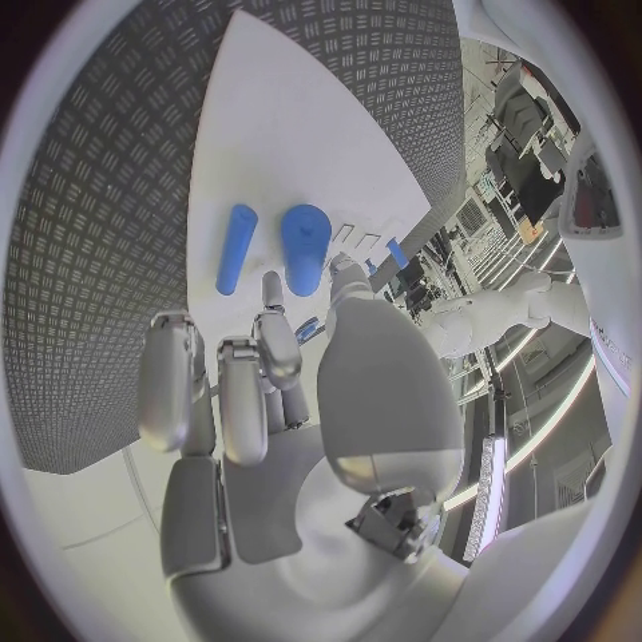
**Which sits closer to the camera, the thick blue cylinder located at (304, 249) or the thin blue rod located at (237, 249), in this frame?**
thin blue rod

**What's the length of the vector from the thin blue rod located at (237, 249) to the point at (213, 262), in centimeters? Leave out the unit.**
3

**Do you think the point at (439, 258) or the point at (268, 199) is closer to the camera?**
point at (268, 199)

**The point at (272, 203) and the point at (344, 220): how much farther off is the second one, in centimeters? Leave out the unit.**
6

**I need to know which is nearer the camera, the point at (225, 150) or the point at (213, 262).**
point at (225, 150)

